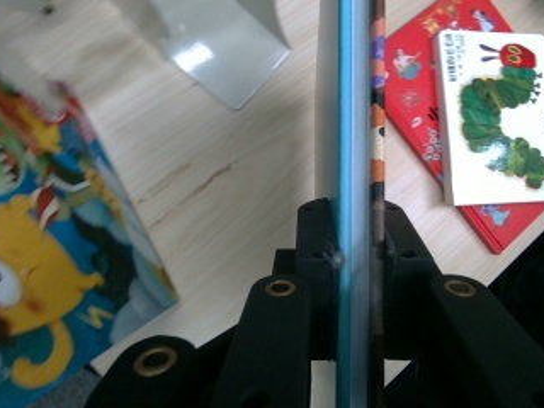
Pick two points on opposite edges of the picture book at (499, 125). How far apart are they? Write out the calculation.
True size ~ 17.7 cm
Edge pixels: (492, 33), (505, 202)
Size in pixels = sqrt((505 - 492)**2 + (202 - 33)**2) = 169 px
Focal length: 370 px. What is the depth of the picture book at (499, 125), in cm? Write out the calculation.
Distance from the camera = focal length * true size / size in pixels = 370 * 17.7 / 169 = 38.8 cm
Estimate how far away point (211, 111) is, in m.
0.347
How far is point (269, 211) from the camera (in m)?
0.353
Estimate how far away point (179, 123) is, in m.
0.341
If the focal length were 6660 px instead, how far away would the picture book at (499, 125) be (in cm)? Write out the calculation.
Distance from the camera = focal length * true size / size in pixels = 6660 * 17.7 / 169 = 697.5 cm
